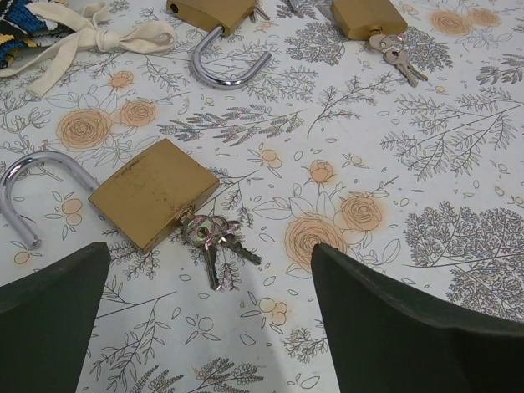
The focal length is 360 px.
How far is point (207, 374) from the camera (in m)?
0.187
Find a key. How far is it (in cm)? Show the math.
Position in the image: (397, 58)
Edges: (389, 50), (418, 78)
Span in the image = √((418 − 389)² + (78 − 50)²) = 40 px
True span ≈ 3.6 cm
Distance = focal length × true span / span in the image = 360 × 3.6 / 40 = 32.4 cm
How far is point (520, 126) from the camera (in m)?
0.284
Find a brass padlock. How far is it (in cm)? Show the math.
Position in the image: (368, 18)
Edges: (336, 20), (404, 20)
Span in the image = 404 − 336 = 68 px
True span ≈ 6.1 cm
Distance = focal length × true span / span in the image = 360 × 6.1 / 68 = 32.3 cm
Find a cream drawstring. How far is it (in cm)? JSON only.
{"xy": [150, 38], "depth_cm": 30.2}
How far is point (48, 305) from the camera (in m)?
0.097
